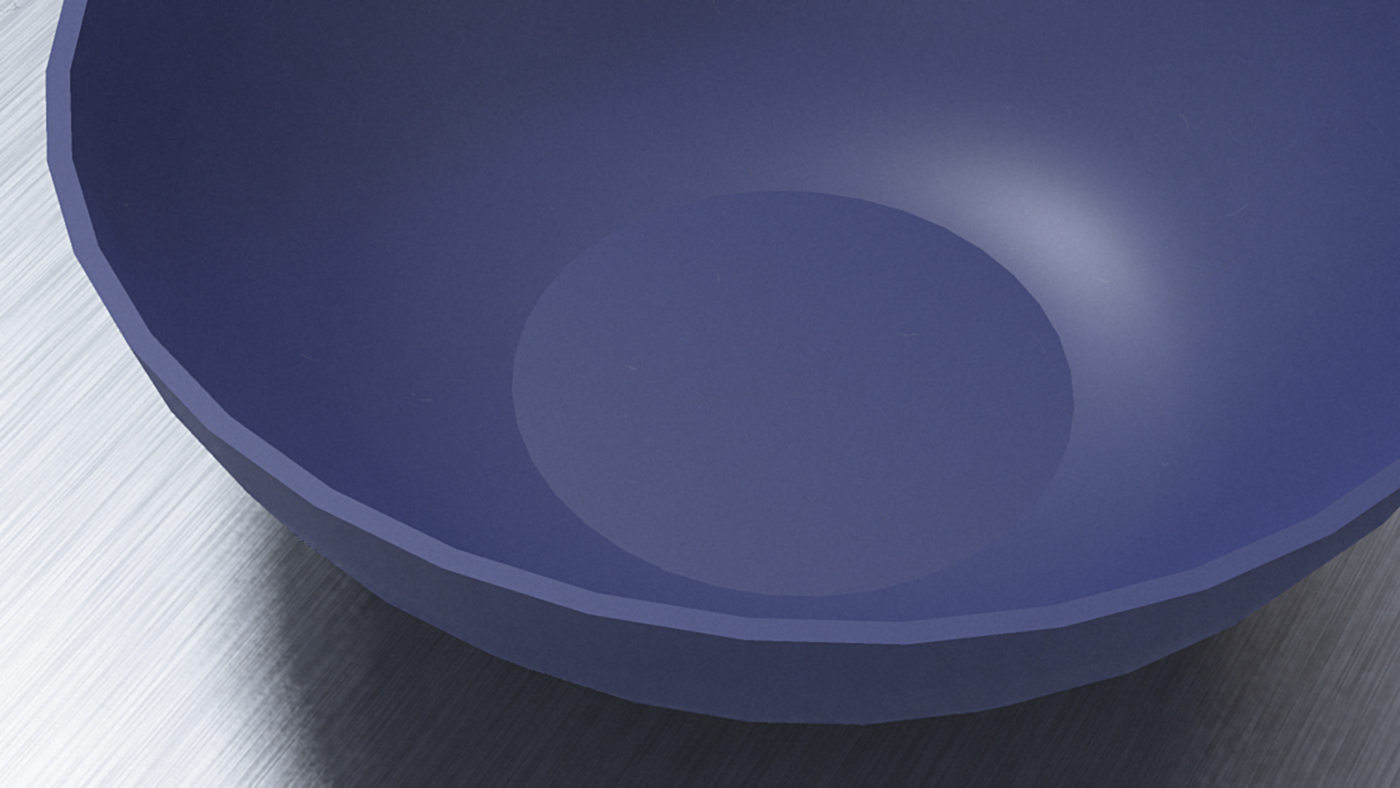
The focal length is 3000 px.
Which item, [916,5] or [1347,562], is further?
[916,5]

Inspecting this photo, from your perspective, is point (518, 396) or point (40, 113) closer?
point (518, 396)

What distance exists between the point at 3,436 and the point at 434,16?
0.288ft

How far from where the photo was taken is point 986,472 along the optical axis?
411 millimetres

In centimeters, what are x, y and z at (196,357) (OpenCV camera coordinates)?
(-6.3, -0.5, 37.5)

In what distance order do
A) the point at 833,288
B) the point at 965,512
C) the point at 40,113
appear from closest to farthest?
the point at 965,512 → the point at 833,288 → the point at 40,113

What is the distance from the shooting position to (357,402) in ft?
1.326

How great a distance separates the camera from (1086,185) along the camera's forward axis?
44.3cm

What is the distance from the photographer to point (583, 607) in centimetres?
31.5

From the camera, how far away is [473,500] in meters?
0.402

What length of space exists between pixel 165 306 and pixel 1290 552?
14.3 cm

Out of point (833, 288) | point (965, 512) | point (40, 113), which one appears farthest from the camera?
point (40, 113)

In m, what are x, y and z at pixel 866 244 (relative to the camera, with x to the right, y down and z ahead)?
(0.024, -0.022, 0.442)

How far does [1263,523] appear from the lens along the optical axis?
38.0 centimetres

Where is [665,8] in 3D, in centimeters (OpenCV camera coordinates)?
(-0.5, -5.9, 45.6)

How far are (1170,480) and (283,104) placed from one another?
0.438 feet

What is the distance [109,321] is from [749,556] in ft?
0.337

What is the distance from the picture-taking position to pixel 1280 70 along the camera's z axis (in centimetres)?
42.8

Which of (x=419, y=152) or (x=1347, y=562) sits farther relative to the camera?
(x=419, y=152)

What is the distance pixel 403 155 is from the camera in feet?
1.424

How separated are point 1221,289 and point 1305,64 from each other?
0.034 m

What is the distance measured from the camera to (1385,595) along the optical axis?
1.321 ft

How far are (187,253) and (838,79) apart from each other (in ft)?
0.373
